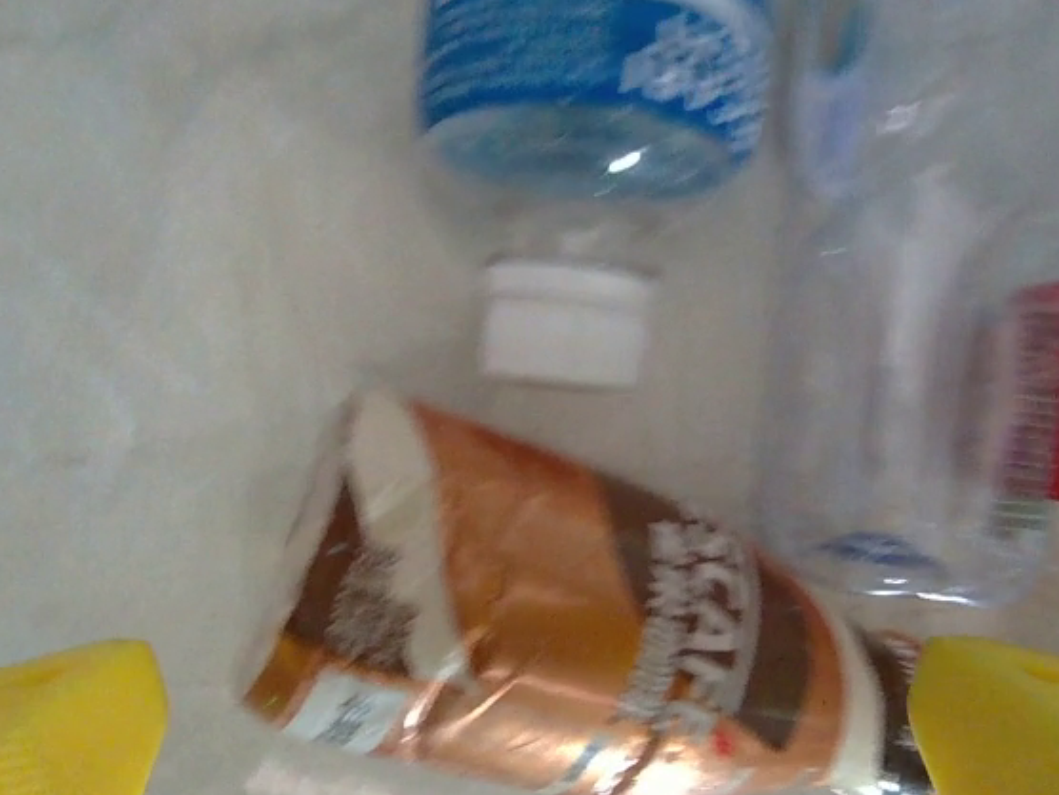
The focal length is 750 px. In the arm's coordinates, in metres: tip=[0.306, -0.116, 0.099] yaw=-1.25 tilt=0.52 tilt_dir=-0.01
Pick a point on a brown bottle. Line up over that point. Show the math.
Brown bottle: at (579, 641)
Where the gripper would land: (513, 637)
Error right in the image: about 0.011 m
Error up in the image: about -0.003 m
Image right, in the arm's axes = (cos(yaw), sin(yaw)) = (cos(-1.25), sin(-1.25)) = (0.315, -0.949)
Image up, in the arm's axes = (-sin(yaw), cos(yaw)) = (0.949, 0.315)
Move = error right * image right + error up * image up = 0.011 * (0.315, -0.949) + (-0.003) * (0.949, 0.315) = (0.001, -0.011) m
New position = tip + move = (0.306, -0.116) + (0.001, -0.011) = (0.307, -0.127) m
Distance to move = sqrt(0.001^2 + (-0.011)^2) = 0.011 m
Already lined up (within 0.02 m)? 0.011 < 0.02, so yes
